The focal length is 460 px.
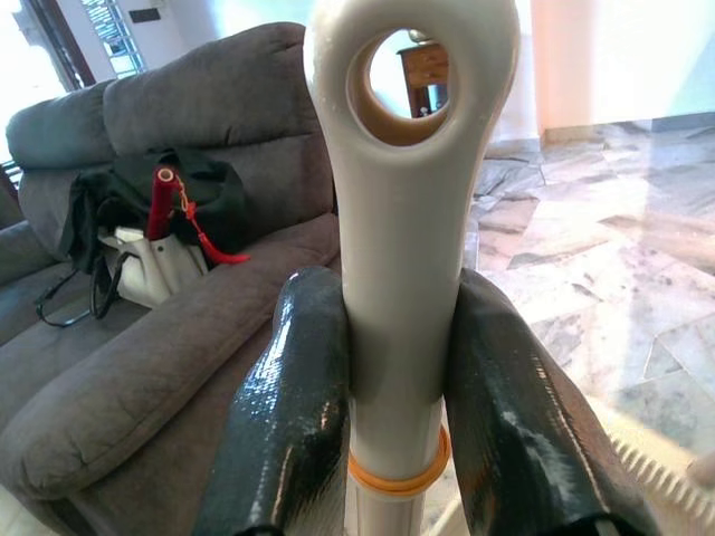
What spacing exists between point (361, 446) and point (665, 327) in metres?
1.323

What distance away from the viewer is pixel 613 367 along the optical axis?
109.4 centimetres

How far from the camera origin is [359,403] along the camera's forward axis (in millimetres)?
91

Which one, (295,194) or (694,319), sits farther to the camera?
(694,319)

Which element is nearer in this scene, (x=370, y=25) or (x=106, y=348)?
(x=370, y=25)

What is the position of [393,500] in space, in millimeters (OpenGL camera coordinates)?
(8, -54, -105)

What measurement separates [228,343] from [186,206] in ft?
0.783

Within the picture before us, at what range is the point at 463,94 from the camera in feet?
0.201

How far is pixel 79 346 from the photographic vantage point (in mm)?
920

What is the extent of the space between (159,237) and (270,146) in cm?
28.0

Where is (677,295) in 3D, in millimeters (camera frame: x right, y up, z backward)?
(873, -82, -1254)

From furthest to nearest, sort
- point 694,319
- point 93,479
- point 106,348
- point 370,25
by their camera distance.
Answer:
1. point 694,319
2. point 106,348
3. point 93,479
4. point 370,25

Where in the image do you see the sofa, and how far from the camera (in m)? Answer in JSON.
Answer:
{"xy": [144, 336], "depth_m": 0.714}

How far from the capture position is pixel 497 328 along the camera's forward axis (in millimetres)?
74

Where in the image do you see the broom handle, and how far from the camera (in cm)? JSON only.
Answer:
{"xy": [404, 223], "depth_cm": 6.6}

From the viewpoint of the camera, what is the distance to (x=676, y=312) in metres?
1.200

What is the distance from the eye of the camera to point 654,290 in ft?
4.242

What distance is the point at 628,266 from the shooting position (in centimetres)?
142.3

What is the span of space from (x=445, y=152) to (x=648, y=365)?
123.3 centimetres
